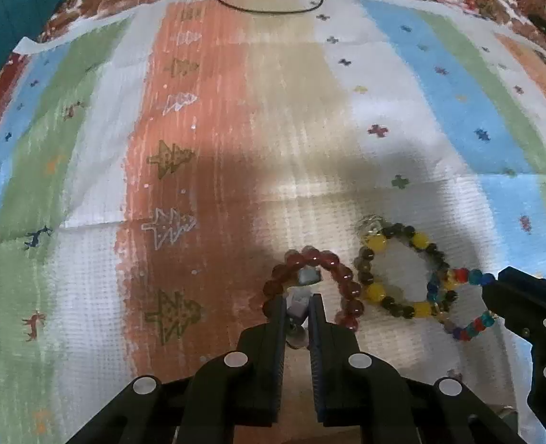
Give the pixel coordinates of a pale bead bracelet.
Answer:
(297,312)

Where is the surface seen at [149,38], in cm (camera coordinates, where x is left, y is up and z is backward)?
(17.6, 25.3, -32.3)

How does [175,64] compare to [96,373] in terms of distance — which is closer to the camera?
[96,373]

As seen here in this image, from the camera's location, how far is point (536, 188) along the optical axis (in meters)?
0.24

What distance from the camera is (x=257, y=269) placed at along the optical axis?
202mm

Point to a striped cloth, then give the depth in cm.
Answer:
[458,119], 27.1 cm

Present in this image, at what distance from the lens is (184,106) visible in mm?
264

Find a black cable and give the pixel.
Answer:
[269, 12]

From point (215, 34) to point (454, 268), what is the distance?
1.239ft

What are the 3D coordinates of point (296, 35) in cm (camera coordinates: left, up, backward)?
(-2.6, 24.0, -32.2)

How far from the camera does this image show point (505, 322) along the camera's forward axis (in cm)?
10.1

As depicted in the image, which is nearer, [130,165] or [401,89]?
[130,165]

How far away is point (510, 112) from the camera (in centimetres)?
29.1

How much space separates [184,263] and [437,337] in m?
0.19

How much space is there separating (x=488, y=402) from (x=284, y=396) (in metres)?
0.17

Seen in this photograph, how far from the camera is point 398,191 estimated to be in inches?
8.98

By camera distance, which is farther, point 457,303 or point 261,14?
point 261,14

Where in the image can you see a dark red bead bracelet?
[342,274]

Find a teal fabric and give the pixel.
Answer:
[1, 28]

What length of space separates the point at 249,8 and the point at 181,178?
0.31 m

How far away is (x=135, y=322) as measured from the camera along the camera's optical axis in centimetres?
18.0

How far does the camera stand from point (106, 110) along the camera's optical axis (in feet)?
0.87

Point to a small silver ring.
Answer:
(308, 275)
